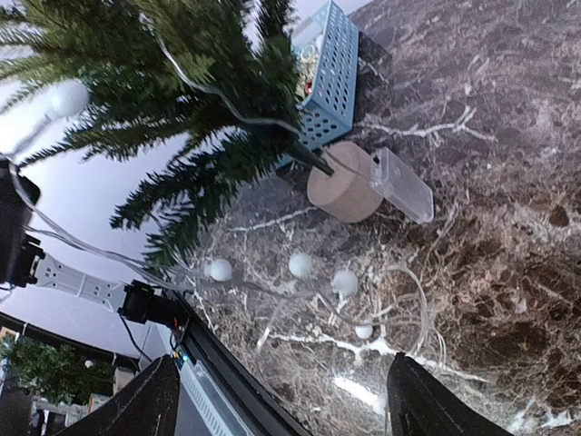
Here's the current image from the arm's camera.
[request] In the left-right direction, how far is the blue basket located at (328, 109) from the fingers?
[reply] right 5.6 cm
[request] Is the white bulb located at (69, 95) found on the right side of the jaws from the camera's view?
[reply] no
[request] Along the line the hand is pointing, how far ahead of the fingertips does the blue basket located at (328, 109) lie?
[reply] ~33.3 cm
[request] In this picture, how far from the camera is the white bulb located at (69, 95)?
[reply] ~9.4 cm
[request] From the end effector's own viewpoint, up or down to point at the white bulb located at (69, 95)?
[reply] up
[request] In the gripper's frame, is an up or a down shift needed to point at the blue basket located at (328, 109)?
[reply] up
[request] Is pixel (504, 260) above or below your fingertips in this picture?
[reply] above
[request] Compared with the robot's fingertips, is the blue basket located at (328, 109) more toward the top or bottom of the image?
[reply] top
